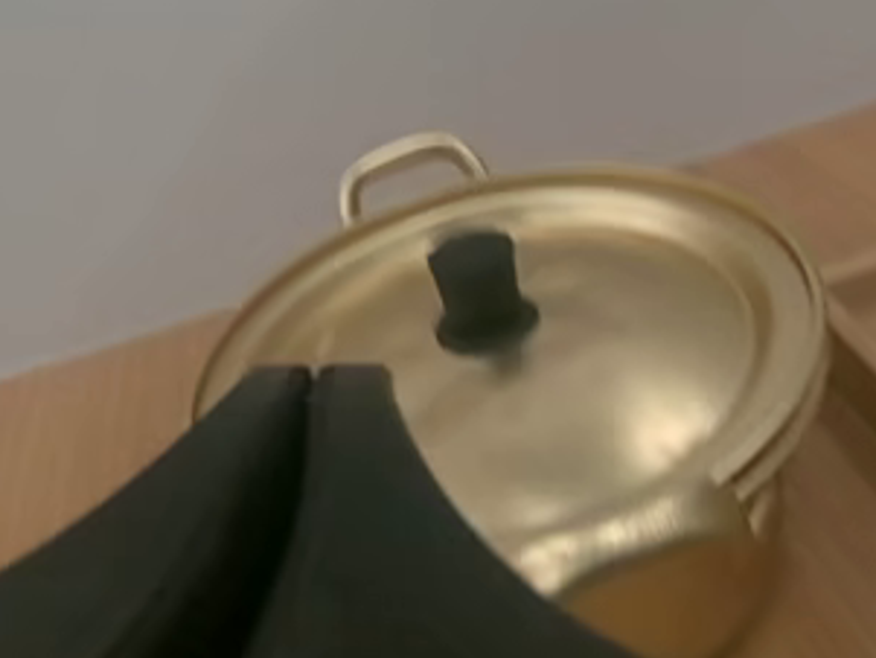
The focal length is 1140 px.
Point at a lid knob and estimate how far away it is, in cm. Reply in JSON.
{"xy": [490, 315], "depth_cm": 28.9}
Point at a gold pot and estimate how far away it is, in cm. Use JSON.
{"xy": [598, 342], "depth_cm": 28.4}
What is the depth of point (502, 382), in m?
0.28
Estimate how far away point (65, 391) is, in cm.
47.3
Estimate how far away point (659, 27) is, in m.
0.50
